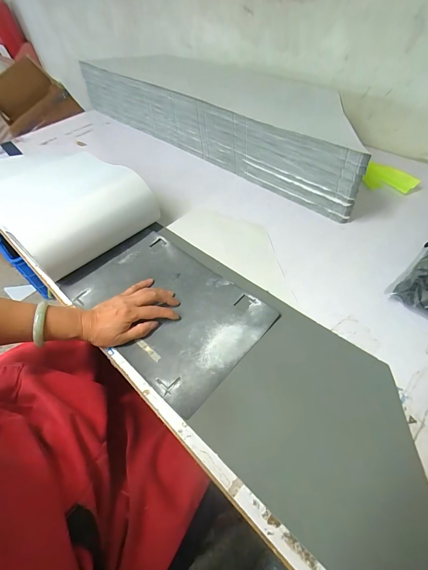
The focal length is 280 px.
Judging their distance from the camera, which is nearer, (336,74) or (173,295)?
(173,295)

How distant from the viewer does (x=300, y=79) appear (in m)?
0.924

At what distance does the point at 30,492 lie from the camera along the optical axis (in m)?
0.282

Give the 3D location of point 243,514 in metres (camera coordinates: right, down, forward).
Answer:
(0.033, 0.259, 0.312)

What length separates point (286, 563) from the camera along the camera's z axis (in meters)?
0.285

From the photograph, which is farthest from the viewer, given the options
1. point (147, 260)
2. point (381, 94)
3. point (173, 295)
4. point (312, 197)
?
point (381, 94)

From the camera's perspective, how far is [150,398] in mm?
401

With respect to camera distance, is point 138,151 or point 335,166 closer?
point 335,166

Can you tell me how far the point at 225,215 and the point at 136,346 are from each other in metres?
0.374

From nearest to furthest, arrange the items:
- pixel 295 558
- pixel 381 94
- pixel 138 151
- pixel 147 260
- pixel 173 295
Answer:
pixel 295 558 → pixel 173 295 → pixel 147 260 → pixel 381 94 → pixel 138 151

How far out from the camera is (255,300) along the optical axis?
489 mm

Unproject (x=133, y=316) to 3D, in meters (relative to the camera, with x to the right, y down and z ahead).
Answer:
(-0.128, 0.049, 0.437)

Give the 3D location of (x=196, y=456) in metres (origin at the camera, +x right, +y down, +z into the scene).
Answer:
(-0.022, 0.218, 0.351)

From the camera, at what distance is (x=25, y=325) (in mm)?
395

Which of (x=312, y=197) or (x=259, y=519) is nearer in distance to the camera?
(x=259, y=519)

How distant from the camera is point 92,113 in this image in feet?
3.626

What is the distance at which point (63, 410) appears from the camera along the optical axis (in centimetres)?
37.9

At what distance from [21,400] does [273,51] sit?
114.1 centimetres

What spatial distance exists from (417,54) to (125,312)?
832 mm

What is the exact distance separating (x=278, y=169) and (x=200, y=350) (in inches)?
18.36

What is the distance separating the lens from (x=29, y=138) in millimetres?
967

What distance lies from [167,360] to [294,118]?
104.3 cm

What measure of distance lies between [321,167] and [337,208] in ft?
0.322
